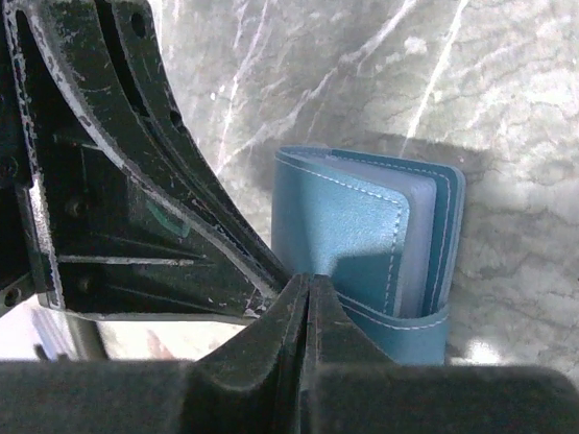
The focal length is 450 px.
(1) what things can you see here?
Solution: a blue stitched wallet or card holder, a black gripper, a grey veined surface
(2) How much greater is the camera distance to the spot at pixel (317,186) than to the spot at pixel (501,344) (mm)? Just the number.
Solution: 21
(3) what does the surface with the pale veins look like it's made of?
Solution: grey marble or similar stone
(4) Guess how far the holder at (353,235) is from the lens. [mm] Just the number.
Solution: 138
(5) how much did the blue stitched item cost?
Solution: i can't tell its price from a photo.
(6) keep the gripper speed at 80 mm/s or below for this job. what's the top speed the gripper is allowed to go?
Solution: the gripper can go up to 80 mm/s.
